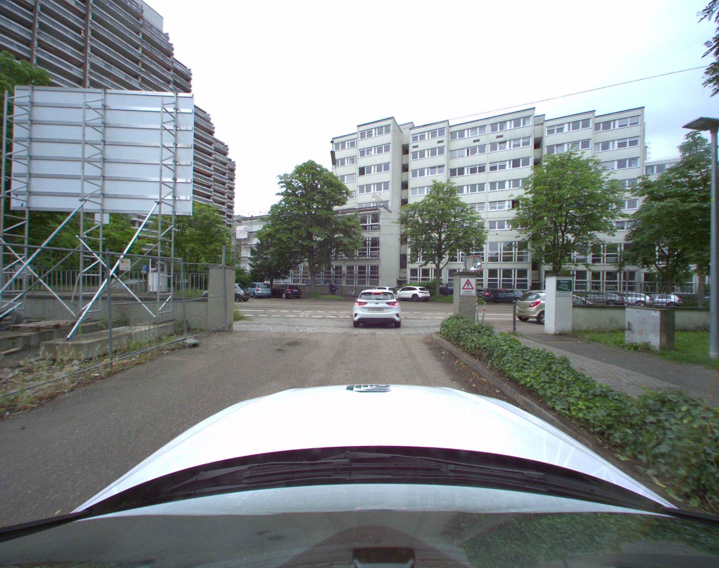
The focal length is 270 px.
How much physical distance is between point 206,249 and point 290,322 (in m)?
24.0

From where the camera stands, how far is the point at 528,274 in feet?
118

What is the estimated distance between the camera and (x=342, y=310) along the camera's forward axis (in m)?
16.7

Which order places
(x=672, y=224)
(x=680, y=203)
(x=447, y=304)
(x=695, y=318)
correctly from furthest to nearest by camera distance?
(x=447, y=304) → (x=672, y=224) → (x=680, y=203) → (x=695, y=318)

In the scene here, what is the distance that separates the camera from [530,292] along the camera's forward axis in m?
12.9

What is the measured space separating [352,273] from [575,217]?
1099 inches

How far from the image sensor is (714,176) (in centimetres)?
520

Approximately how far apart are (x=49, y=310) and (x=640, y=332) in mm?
15948

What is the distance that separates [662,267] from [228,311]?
151ft

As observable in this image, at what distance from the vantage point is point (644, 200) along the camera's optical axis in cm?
1467

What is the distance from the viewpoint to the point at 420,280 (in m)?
40.4

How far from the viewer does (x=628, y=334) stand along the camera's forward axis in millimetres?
6631

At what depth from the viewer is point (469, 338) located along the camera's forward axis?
5.61 meters

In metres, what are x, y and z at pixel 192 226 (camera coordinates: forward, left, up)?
(28.48, 18.23, 5.85)

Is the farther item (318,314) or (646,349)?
(318,314)

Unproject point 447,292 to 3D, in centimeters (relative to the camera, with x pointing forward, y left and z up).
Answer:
(3339, -1029, -123)

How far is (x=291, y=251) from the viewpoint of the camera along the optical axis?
3014cm

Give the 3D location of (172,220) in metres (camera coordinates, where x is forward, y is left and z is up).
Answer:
(7.72, 5.50, 1.77)

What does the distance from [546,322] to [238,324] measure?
1069 centimetres

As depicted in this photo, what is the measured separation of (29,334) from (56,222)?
9.33 metres

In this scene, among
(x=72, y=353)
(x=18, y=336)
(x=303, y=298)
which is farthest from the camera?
(x=303, y=298)

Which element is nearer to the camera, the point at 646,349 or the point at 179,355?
the point at 179,355

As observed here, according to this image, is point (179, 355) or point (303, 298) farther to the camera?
point (303, 298)
